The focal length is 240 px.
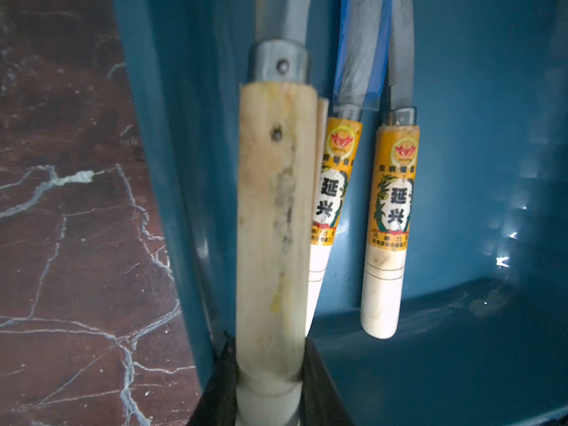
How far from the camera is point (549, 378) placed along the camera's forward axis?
0.162 metres

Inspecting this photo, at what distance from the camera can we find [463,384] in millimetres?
163

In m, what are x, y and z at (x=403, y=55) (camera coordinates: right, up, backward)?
(0.060, 0.075, -0.126)

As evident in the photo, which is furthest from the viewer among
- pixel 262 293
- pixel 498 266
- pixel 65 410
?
pixel 498 266

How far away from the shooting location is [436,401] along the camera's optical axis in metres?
0.155

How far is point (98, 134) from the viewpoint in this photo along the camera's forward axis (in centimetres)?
11.8

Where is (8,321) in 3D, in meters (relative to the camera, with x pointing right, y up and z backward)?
(-0.166, -0.061, -0.133)

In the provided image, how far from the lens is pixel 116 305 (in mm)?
146

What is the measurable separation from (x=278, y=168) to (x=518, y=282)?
0.237m

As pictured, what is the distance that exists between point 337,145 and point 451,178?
0.098 m

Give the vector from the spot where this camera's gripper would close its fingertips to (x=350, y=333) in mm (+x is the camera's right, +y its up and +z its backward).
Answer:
(56, -35, -89)

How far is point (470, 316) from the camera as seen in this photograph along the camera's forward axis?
20.0cm

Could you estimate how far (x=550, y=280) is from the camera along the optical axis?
7.06 inches

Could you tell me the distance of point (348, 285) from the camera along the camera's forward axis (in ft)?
0.579

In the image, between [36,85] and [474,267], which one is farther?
[474,267]

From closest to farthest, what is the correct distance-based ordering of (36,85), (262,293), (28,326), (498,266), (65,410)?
(262,293) < (36,85) < (28,326) < (65,410) < (498,266)

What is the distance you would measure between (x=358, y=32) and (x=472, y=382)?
21.0 centimetres

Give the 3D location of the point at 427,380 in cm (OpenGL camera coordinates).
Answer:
(9.5, -10.5, -16.6)

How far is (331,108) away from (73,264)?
16.9 cm

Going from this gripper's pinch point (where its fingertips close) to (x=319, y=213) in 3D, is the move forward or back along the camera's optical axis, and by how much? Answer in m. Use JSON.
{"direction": "forward", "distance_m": 0.035}

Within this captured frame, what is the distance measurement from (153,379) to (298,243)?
0.177 meters

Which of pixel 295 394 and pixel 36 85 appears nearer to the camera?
pixel 295 394

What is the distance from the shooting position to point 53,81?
0.107 meters

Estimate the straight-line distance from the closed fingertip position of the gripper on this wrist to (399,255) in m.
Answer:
0.094

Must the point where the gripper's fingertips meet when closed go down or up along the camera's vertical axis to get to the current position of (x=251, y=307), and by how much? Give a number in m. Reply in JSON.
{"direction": "up", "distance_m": 0.025}

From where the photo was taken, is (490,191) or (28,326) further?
(490,191)
